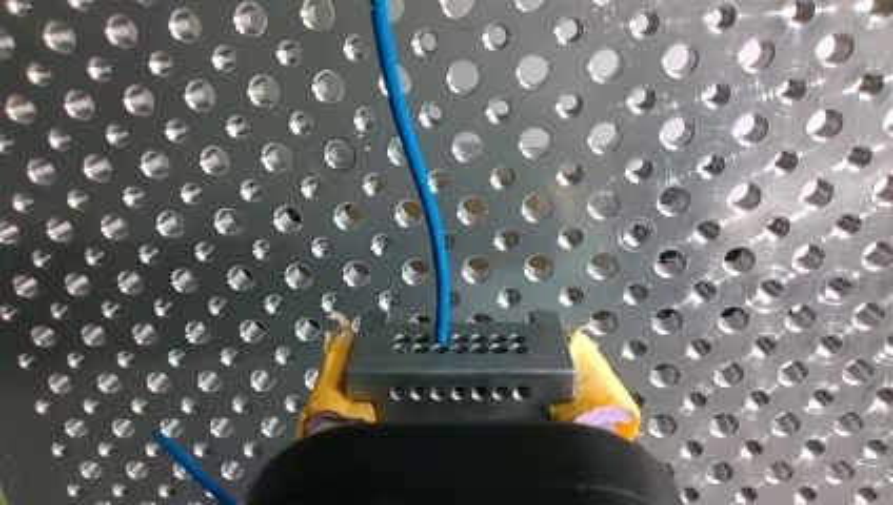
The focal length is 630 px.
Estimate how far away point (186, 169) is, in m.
0.203
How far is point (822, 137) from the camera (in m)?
0.180
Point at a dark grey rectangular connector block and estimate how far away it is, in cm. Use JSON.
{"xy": [487, 377], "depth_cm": 11.2}
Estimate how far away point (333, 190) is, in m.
0.200
